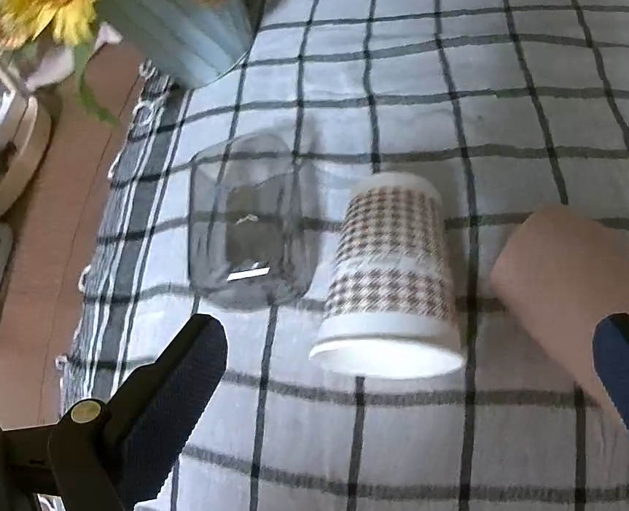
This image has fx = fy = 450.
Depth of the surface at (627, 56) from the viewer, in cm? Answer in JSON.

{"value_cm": 25.3}

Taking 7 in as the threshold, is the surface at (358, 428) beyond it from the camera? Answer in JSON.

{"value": true}

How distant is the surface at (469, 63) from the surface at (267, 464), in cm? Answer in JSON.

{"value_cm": 31.1}

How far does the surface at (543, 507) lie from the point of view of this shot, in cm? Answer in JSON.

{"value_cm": 18.4}

